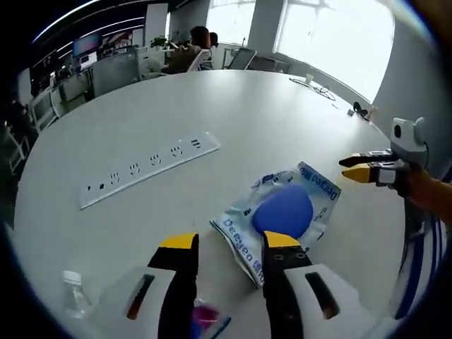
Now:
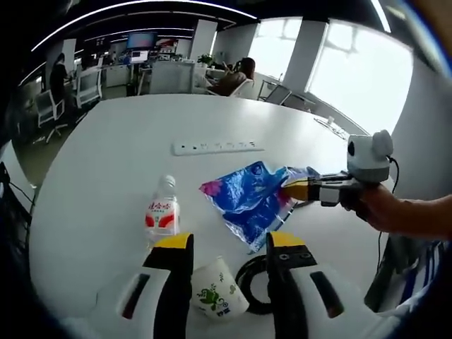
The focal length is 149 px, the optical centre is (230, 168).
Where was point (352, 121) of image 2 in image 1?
[333, 78]
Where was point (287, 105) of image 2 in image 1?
[254, 68]
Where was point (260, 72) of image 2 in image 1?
[221, 42]
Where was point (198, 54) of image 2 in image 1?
[151, 39]
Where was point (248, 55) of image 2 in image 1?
[205, 27]
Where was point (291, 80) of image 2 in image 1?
[256, 43]
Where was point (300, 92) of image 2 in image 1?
[268, 53]
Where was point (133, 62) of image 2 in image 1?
[84, 68]
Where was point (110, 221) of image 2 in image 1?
out of view
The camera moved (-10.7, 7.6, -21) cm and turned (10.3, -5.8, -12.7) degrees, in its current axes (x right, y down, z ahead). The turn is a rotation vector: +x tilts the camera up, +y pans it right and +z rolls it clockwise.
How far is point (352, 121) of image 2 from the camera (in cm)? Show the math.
In image 1: (333, 78)
Lens distortion: too large to triangulate
Depth by eye ≈ 163.7 cm
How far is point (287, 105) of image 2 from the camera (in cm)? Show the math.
In image 1: (254, 68)
Lens distortion: too large to triangulate
Depth by eye ≈ 230.6 cm
